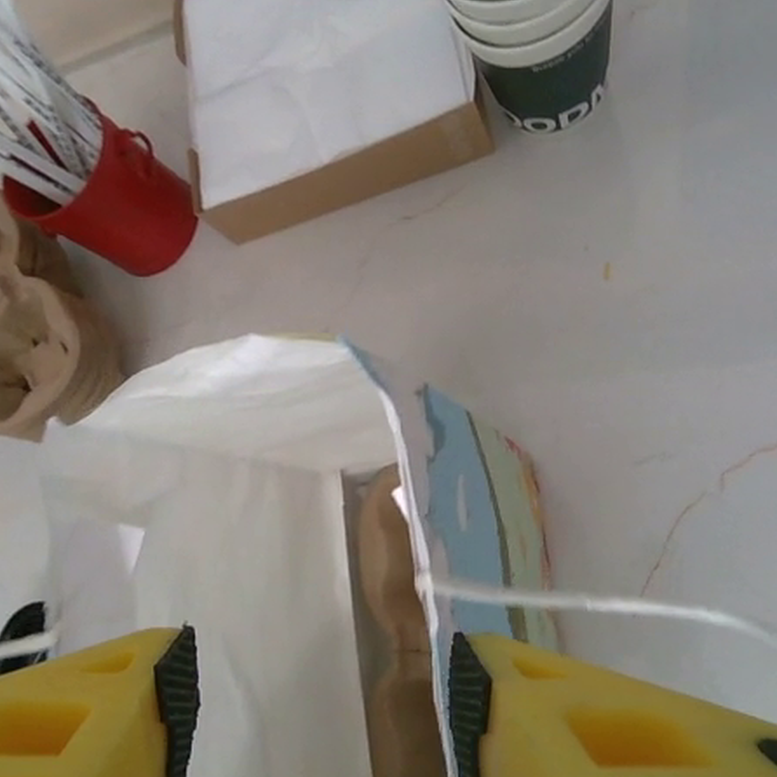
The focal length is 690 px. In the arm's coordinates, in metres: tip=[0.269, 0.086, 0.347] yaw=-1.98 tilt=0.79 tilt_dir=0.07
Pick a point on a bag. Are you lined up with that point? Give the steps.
Bag: pixel (199, 493)
Where the gripper would land if lowered vertically: (563, 594)
Error right in the image ≈ -0.138 m
Error up in the image ≈ 0.045 m
Image right, in the arm's axes = (cos(yaw), sin(yaw)) = (cos(-1.98), sin(-1.98)) = (-0.398, -0.917)
Image up, in the arm's axes = (-sin(yaw), cos(yaw)) = (0.917, -0.398)
Move = error right × image right + error up × image up = -0.138 × (-0.398, -0.917) + 0.045 × (0.917, -0.398) = (0.096, 0.109) m
Goal = tip + move = (0.269, 0.086) + (0.096, 0.109) = (0.365, 0.195) m
Distance to move = √(0.096² + 0.109²) = 0.145 m
Lined up (within 0.02 m)? 0.145 ≥ 0.02, so no
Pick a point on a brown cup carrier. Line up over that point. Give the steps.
Brown cup carrier: pixel (405, 730)
Where the gripper would land if lowered vertically: (563, 594)
Error right in the image ≈ -0.086 m
Error up in the image ≈ -0.075 m
Image right, in the arm's axes = (cos(yaw), sin(yaw)) = (cos(-1.98), sin(-1.98)) = (-0.398, -0.917)
Image up, in the arm's axes = (-sin(yaw), cos(yaw)) = (0.917, -0.398)
Move = error right × image right + error up × image up = -0.086 × (-0.398, -0.917) + (-0.075) × (0.917, -0.398) = (-0.035, 0.109) m
Goal = tip + move = (0.269, 0.086) + (-0.035, 0.109) = (0.234, 0.195) m
Distance to move = √((-0.035)² + 0.109²) = 0.114 m
Lined up before the move (within 0.02 m)? 0.114 ≥ 0.02, so no
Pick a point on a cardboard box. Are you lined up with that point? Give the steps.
Cardboard box: pixel (453, 138)
Where the gripper would land if lowered vertically: (563, 594)
Error right in the image ≈ -0.047 m
Error up in the image ≈ 0.285 m
Image right, in the arm's axes = (cos(yaw), sin(yaw)) = (cos(-1.98), sin(-1.98)) = (-0.398, -0.917)
Image up, in the arm's axes = (-sin(yaw), cos(yaw)) = (0.917, -0.398)
Move = error right × image right + error up × image up = -0.047 × (-0.398, -0.917) + 0.285 × (0.917, -0.398) = (0.280, -0.070) m
Goal = tip + move = (0.269, 0.086) + (0.280, -0.070) = (0.549, 0.016) m
Distance to move = √(0.280² + (-0.070)²) = 0.289 m
Lined up (within 0.02 m)? 0.289 ≥ 0.02, so no
